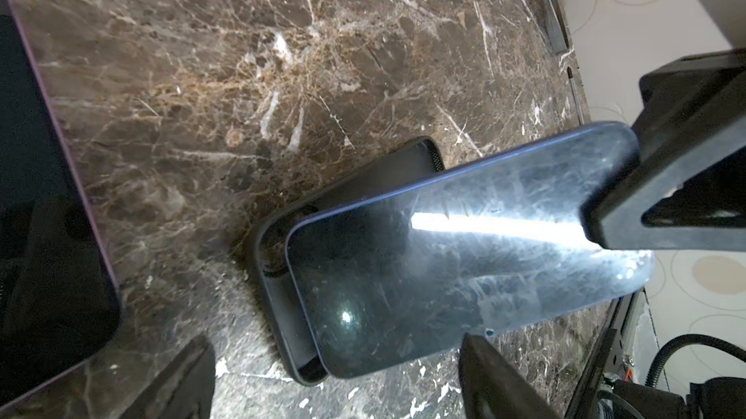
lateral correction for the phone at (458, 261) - right
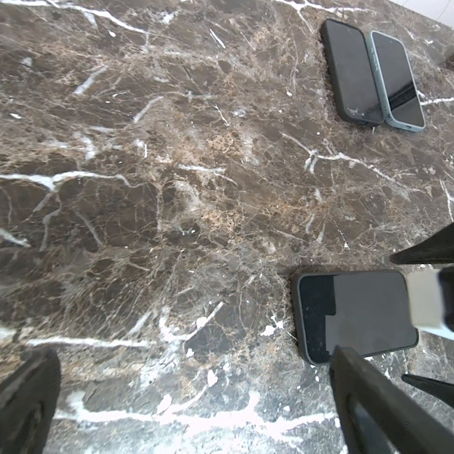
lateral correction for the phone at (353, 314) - right
